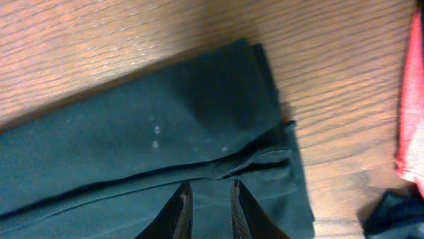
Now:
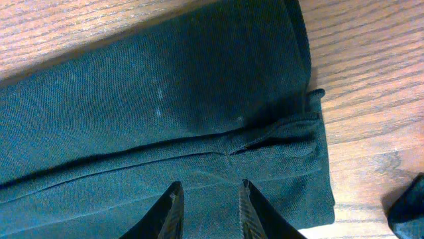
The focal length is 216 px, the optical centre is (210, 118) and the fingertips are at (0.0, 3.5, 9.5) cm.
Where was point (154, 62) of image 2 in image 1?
[151, 102]
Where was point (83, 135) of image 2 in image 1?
[88, 165]
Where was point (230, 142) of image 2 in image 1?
[218, 168]
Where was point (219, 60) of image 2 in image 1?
[206, 102]
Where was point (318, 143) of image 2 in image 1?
[292, 167]
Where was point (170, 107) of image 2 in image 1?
[165, 141]
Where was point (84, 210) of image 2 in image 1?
[87, 234]
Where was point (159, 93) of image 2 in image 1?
[156, 129]
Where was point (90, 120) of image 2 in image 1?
[95, 153]
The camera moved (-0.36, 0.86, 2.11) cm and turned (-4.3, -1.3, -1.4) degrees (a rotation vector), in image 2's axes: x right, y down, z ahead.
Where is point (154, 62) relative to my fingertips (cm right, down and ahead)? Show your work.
Match in image 1: (151, 102)
Lens distortion: small
With the camera's turn undone = (151, 102) rotated by (4.3, 1.3, 1.4) degrees = (156, 84)
Parallax in y = 84 - 62 = 22 px
Pixels from centre = 84 - 118 = -34 px
Depth = (focal length × move down - pixels from centre × move ahead) / parallax = (216 × 0.86 - (-34) × 2.11) / 22 = (185.76 - (-71.74)) / 22 = 257.5 / 22 = 11.7 cm
Right of the camera = (x - centre x) × depth / focal length = (154 - 210) × 11.7 / 216 = -3.0 cm
Down from the camera = (y - centre y) × depth / focal length = (62 - 118) × 11.7 / 216 = -3.0 cm
Offset = (right, down, depth) - fingertips = (-3.0, -3.0, 11.7) - (0.0, 3.5, 9.5) = (-3.0, -6.5, 2.2) cm
Between the fingers? no
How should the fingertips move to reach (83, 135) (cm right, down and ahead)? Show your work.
Match in image 1: (88, 165)
Lens distortion: small
With the camera's turn undone = (88, 165) rotated by (4.3, 1.3, 1.4) degrees = (95, 145)
Parallax in x = 95 - 83 = 12 px
Pixels from centre = 95 - 210 = -115 px
Depth = (focal length × move right - pixels from centre × move ahead) / parallax = (216 × (-0.36) - (-115) × 2.11) / 12 = (-77.76 - (-242.65)) / 12 = 164.89 / 12 = 13.7 cm
Right of the camera = (x - centre x) × depth / focal length = (83 - 210) × 13.7 / 216 = -8.1 cm
Down from the camera = (y - centre y) × depth / focal length = (135 - 118) × 13.7 / 216 = 1.1 cm
Offset = (right, down, depth) - fingertips = (-8.1, 1.1, 13.7) - (0.0, 3.5, 9.5) = (-8.1, -2.4, 4.2) cm
Between the fingers? no
